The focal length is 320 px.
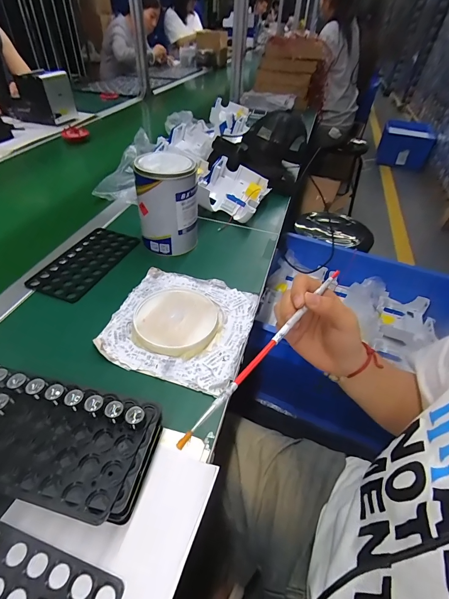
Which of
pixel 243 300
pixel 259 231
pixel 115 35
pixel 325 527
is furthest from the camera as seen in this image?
pixel 115 35

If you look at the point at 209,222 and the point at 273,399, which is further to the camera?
the point at 273,399

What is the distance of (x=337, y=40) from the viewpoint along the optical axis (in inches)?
71.34

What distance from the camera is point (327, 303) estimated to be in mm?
309

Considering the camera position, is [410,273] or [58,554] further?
[410,273]

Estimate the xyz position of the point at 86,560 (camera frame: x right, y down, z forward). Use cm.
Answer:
(-11.7, 22.2, 26.9)

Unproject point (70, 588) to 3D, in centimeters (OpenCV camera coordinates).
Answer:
(-12.4, 23.3, 25.5)

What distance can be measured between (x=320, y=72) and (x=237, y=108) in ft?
1.596

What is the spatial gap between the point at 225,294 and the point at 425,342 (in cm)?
57.1

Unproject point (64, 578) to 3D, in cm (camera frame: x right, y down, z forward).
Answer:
(-13.1, 22.8, 25.9)

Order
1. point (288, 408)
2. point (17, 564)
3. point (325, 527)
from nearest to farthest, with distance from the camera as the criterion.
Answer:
1. point (17, 564)
2. point (325, 527)
3. point (288, 408)

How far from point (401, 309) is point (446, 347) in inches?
23.43

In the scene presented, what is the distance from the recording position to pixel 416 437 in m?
0.305

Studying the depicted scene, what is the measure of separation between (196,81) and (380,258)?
2054 mm

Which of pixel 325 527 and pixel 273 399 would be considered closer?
pixel 325 527

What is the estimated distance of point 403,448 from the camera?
31.3cm

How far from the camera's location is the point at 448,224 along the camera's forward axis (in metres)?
2.215

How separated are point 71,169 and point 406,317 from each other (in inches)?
62.05

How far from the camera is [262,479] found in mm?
494

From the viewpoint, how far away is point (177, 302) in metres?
0.480

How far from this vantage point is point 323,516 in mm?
413

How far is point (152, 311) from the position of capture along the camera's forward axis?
1.519ft

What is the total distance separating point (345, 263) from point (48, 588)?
3.011ft
